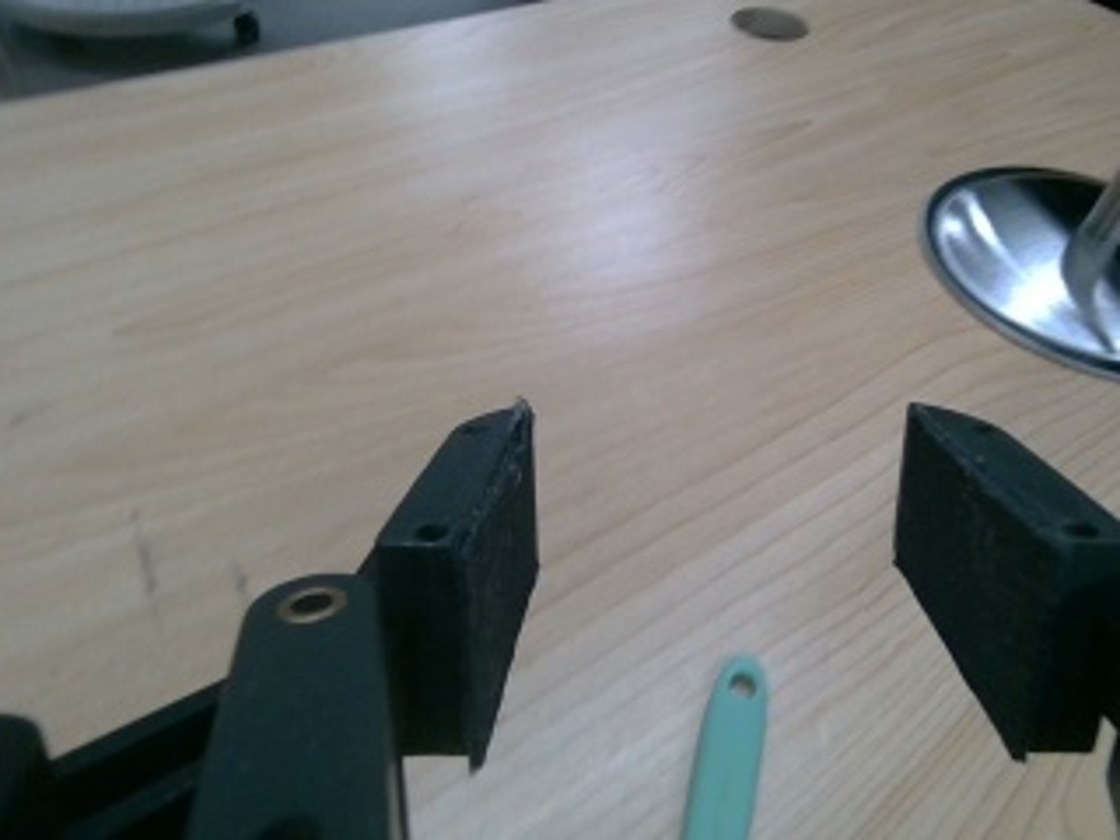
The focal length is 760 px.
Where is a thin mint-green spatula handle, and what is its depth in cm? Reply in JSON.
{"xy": [729, 743], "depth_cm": 18.5}
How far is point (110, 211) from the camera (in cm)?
30.6
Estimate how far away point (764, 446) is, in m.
0.254
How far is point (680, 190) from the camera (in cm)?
34.6
